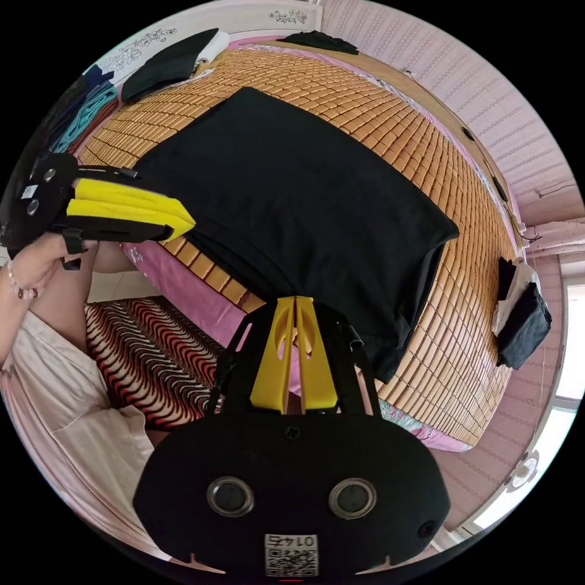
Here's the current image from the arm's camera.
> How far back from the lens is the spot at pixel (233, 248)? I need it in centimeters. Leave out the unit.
22.6
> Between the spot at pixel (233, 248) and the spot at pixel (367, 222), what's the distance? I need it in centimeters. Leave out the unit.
22.1
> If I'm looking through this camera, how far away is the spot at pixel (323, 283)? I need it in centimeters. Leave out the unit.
24.4
